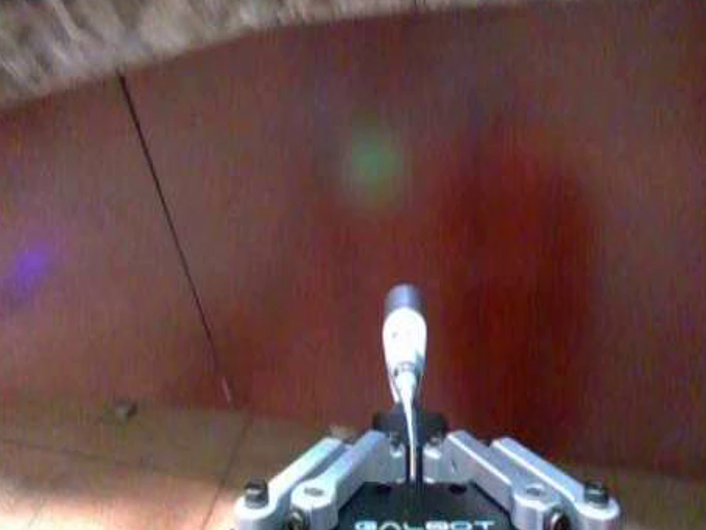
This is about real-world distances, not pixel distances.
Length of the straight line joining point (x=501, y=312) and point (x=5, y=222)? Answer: 0.579 m
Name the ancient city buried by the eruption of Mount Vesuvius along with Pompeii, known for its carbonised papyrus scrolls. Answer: Herculaneum
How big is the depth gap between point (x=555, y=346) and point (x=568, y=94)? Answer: 0.117 m
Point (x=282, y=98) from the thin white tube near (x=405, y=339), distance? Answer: 0.268 m
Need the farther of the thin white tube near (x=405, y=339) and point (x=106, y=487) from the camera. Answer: point (x=106, y=487)
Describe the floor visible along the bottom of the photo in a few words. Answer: Tan tiled floor, partly sunlit
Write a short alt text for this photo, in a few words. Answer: Robot gripper with slim white object before reddish-brown panel
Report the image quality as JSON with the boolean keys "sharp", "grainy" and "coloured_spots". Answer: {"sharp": false, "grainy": true, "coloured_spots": true}
